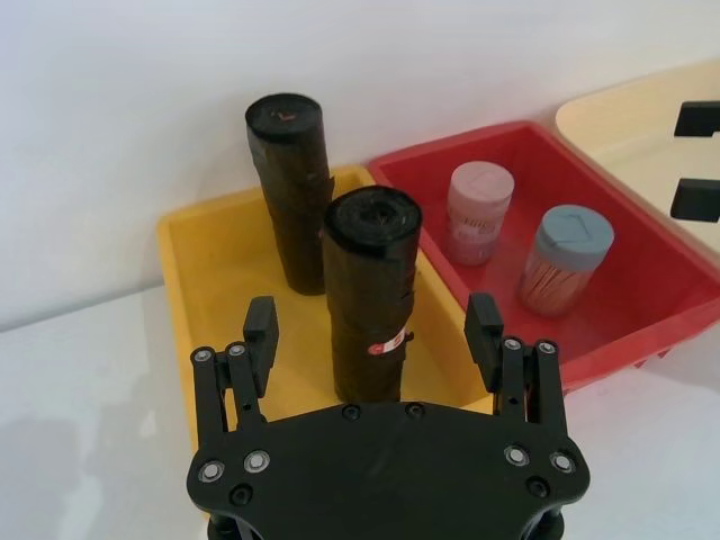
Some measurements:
Okay, pixel (186,433) versus pixel (416,516): which one's closer to the camera? Answer in JSON. -> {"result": "pixel (416,516)"}
whats closer to the camera pixel (248,43) or pixel (439,101)
Answer in JSON. -> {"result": "pixel (248,43)"}
Checking: how far is pixel (89,370) from my camera right now? I need it in inches. Answer in JSON. -> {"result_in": 13.4}
Nearer to camera: pixel (100,482), or pixel (485,65)? Answer in JSON. -> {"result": "pixel (100,482)"}
In three-dimensional space, how far apart are pixel (100,482) and pixel (485,65)? I need it in inches. Answer in JSON. -> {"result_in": 17.1}
